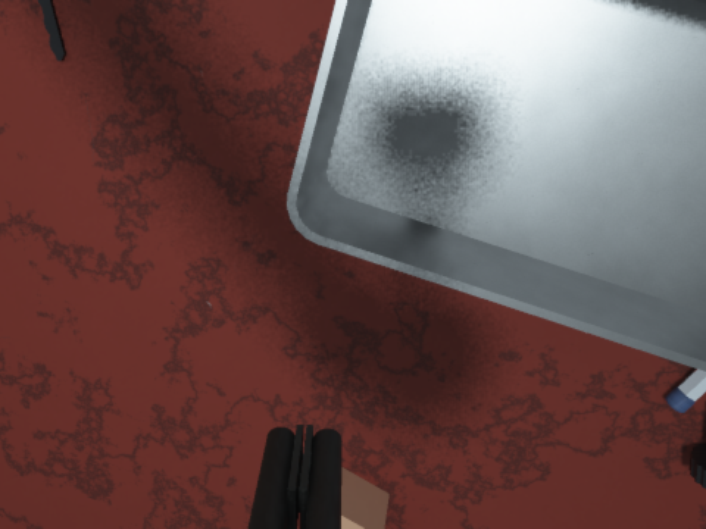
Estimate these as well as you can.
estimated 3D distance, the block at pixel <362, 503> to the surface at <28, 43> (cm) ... 30.7
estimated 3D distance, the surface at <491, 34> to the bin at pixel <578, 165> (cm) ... 7.1
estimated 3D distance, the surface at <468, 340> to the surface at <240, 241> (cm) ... 13.3
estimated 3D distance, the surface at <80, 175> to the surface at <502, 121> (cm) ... 22.2
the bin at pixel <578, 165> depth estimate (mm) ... 281
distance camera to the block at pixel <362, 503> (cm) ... 35.0
